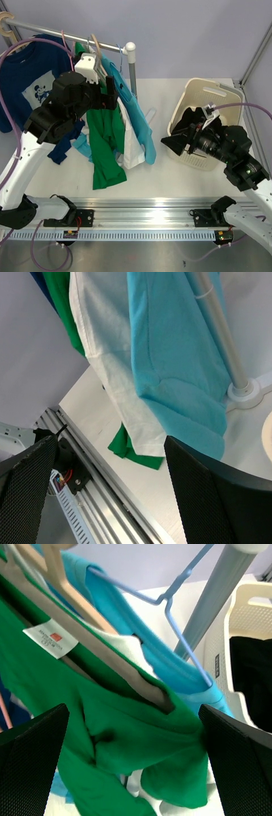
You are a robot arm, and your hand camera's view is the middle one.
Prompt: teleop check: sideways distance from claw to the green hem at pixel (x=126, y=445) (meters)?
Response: Right by 0.038 m

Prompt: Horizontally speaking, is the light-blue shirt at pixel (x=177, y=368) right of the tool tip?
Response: Yes

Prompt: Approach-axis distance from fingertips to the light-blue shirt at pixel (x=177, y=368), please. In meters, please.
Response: 0.125 m

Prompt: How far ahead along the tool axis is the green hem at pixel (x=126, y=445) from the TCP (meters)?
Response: 0.194 m

